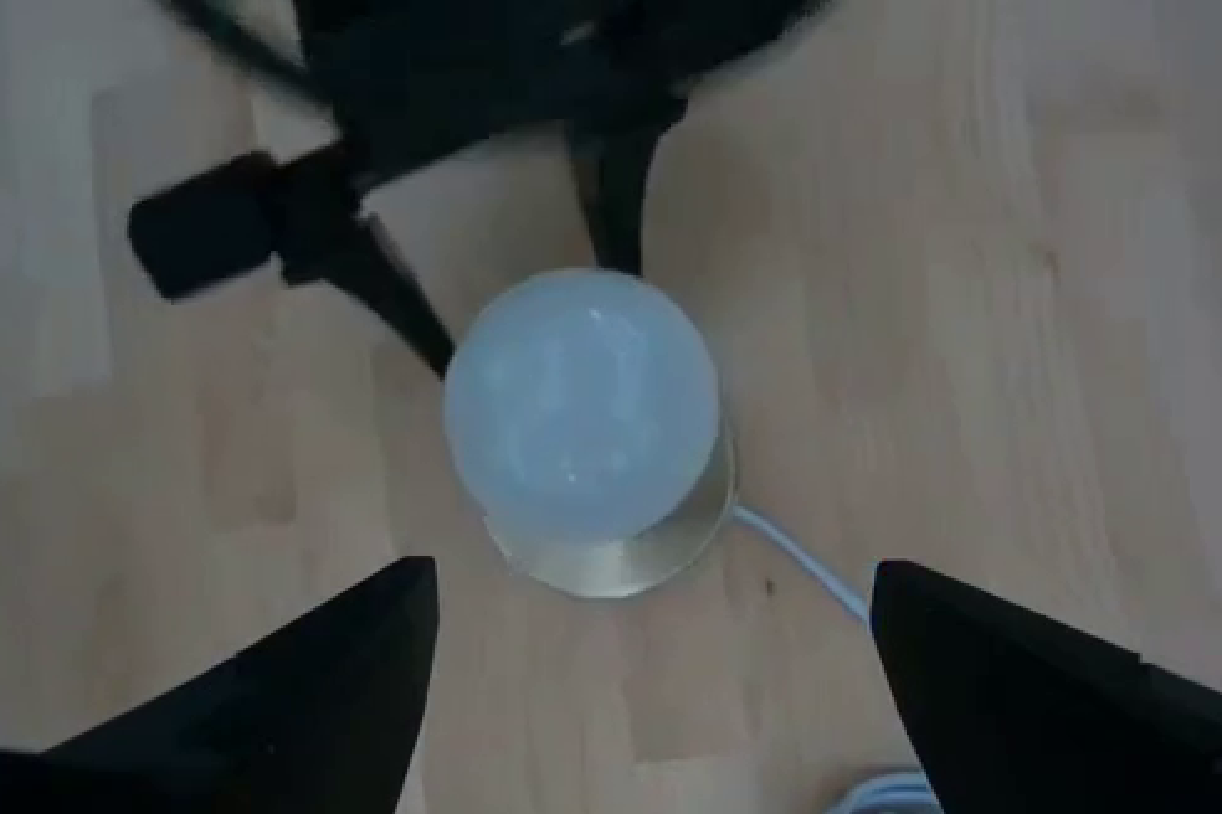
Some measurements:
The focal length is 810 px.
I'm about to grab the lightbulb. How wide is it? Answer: around 6.0 cm
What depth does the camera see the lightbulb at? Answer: around 17.2 cm
